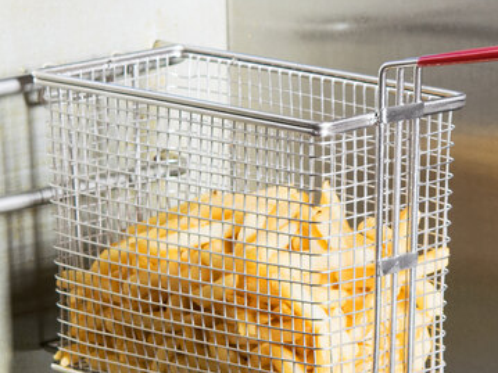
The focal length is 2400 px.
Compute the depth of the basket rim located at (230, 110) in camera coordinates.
approx. 121.9 cm
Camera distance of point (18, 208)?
approx. 136.7 cm
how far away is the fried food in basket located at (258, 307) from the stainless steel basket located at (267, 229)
approx. 4.0 cm
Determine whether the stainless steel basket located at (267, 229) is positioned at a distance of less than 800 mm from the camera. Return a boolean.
false
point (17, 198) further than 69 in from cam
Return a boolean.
false
